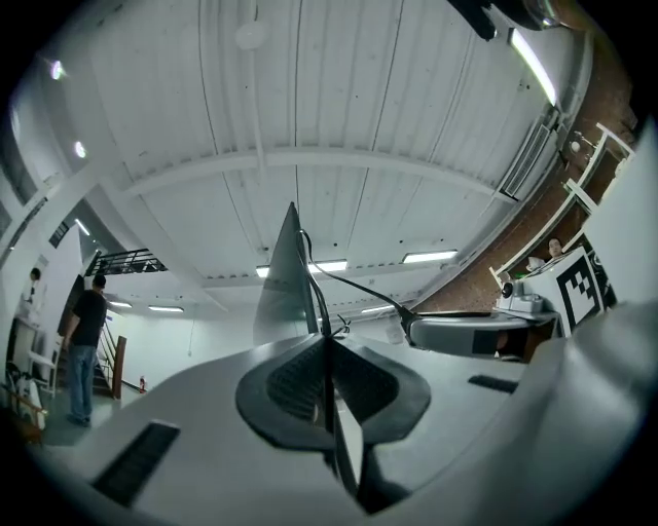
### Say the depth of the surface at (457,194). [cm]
The depth is 181.2 centimeters.

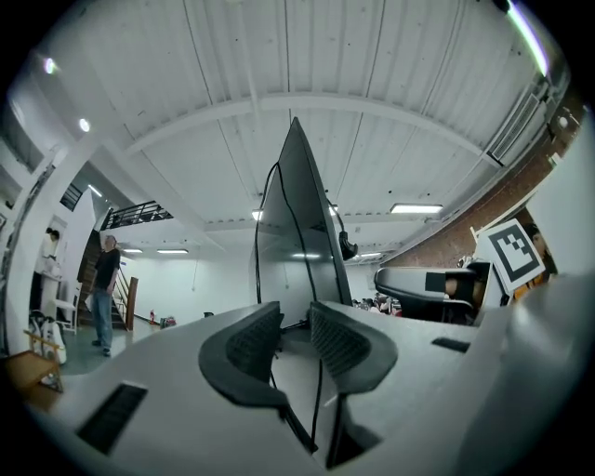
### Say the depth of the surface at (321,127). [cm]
The depth is 125.4 centimeters.

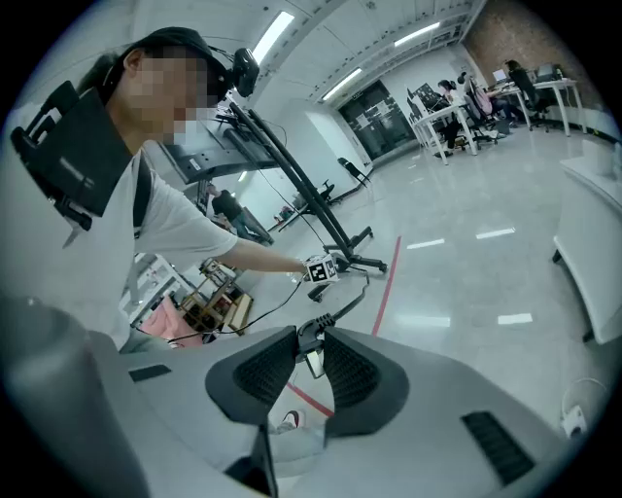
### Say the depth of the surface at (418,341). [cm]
The depth is 48.5 centimeters.

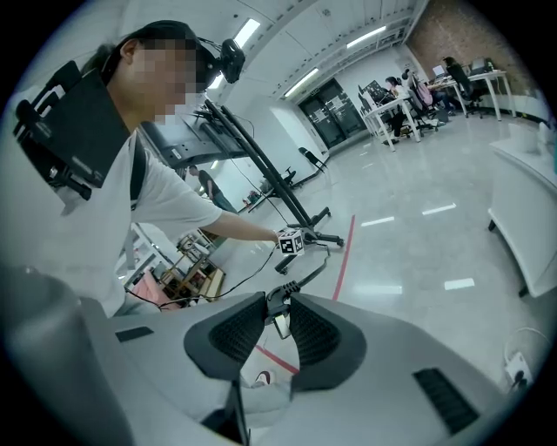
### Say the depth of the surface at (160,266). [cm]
The depth is 146.3 centimeters.

